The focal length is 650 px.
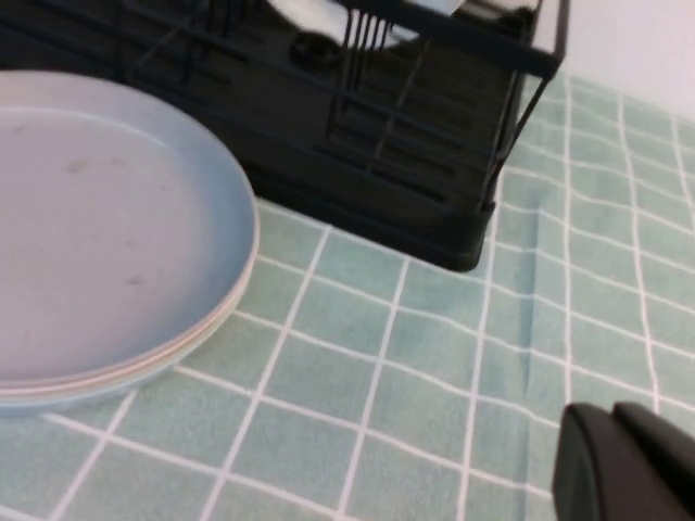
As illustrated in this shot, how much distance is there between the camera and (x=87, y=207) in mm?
325

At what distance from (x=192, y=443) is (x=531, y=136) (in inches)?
14.50

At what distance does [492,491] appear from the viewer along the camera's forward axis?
0.950 feet

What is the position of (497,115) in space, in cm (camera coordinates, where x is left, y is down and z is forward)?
(-11.8, -11.4, 49.0)

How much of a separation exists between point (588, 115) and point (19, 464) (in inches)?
19.69

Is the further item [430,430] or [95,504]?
[430,430]

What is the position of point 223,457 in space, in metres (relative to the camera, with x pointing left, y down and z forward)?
(0.047, 0.077, 0.269)

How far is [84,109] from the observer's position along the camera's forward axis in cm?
35.9

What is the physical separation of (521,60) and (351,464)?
19.4 cm

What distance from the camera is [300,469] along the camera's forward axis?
27.4 cm

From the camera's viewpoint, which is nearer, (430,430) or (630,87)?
(430,430)

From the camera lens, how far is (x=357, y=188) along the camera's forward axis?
0.371 m

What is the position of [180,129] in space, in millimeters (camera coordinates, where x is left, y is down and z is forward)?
(85, -75, 355)

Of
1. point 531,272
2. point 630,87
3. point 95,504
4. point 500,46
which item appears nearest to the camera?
point 95,504

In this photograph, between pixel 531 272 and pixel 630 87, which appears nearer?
pixel 531 272

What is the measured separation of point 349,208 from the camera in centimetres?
37.8

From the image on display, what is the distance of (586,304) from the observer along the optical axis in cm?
39.4

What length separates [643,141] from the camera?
0.554 meters

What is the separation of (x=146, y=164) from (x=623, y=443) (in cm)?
30.4

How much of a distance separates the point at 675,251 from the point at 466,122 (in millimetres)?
170

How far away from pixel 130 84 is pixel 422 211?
191 millimetres

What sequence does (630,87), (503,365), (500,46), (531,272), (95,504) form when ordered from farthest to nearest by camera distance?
(630,87) > (531,272) > (503,365) > (500,46) > (95,504)

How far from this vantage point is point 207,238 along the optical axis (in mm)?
329
